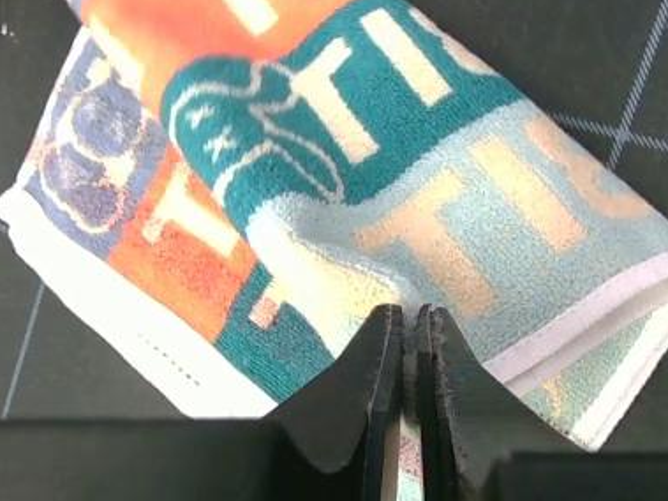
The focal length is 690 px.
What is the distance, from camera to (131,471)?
3.4 centimetres

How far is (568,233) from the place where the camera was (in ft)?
0.60

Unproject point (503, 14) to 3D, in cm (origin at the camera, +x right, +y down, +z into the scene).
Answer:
(5.6, -7.8, 22.3)

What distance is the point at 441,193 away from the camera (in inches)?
7.73

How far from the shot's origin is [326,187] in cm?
20.2

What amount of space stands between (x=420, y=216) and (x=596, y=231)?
1.93 inches

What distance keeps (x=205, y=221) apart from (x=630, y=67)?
0.519ft

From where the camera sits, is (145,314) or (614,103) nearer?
(614,103)

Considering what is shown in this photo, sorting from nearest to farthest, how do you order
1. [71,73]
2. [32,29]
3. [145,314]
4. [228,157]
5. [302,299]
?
[302,299] → [228,157] → [145,314] → [71,73] → [32,29]

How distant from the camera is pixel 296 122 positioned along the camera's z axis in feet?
0.70

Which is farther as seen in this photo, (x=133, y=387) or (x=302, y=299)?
(x=133, y=387)

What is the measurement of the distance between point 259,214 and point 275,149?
1.11 inches

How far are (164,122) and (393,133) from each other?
0.238 ft

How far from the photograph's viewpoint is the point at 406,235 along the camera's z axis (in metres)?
0.20

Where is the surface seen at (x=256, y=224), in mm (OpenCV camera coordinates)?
(-19, -7, 182)

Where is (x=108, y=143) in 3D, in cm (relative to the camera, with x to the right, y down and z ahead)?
(-8.8, -4.2, 28.6)

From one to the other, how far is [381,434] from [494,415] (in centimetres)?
1.5

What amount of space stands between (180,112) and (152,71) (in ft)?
0.09

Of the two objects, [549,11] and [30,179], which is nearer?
[549,11]

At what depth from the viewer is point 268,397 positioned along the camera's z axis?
24.3cm

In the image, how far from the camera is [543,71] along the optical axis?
0.706ft

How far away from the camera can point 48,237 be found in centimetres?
29.8

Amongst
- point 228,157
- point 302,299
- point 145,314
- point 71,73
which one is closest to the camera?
point 302,299
